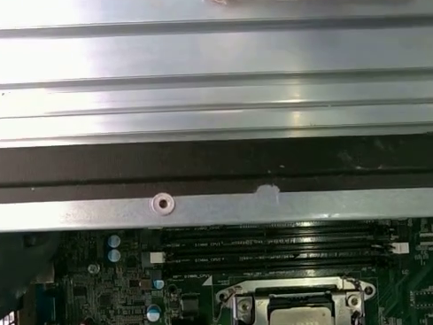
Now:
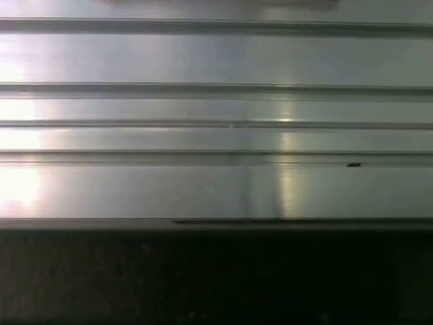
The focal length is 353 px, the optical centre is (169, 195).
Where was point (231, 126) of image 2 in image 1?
[328, 105]
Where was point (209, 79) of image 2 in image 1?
[310, 67]
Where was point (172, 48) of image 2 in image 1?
[278, 42]
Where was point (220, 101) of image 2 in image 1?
[318, 85]
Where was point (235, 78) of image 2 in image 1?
[331, 65]
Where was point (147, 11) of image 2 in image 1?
[257, 12]
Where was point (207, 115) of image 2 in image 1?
[308, 97]
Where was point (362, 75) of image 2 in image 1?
out of view
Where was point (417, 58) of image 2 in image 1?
out of view
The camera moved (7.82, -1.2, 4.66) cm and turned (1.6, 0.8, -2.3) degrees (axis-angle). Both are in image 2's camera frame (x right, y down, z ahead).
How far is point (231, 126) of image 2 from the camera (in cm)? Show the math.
Match in image 1: (328, 105)
Lens distortion: small
Without the rotation = (328, 105) rotated by (-1.6, -0.8, 2.3) degrees = (324, 122)
Disparity in x = 324 - 231 = 93 px
Pixels from centre = 324 - 169 = 155 px
Depth = (focal length · move right - pixels from centre · move ahead) / disparity = (353 · 7.82 - 155 · 4.66) / 93 = (2760.46 - 722.3) / 93 = 2038.16 / 93 = 21.9 cm
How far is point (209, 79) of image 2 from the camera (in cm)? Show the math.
Match in image 1: (310, 67)
Lens distortion: small
Without the rotation = (310, 67) rotated by (-1.6, -0.8, 2.3) degrees = (308, 84)
Disparity in x = 308 - 209 = 99 px
Pixels from centre = 308 - 169 = 139 px
Depth = (focal length · move right - pixels from centre · move ahead) / disparity = (353 · 7.82 - 139 · 4.66) / 99 = (2760.46 - 647.74) / 99 = 2112.72 / 99 = 21.3 cm
